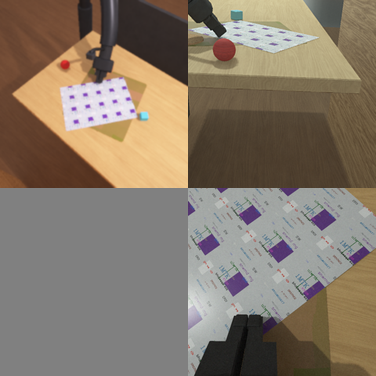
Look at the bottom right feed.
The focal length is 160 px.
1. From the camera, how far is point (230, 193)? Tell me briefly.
Close to 192 mm.
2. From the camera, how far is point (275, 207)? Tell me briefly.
Close to 186 mm.
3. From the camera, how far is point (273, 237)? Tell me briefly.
Close to 177 mm.
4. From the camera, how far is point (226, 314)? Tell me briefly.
Close to 158 mm.
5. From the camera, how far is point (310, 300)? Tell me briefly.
Close to 160 mm.
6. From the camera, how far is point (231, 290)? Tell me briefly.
Close to 164 mm.
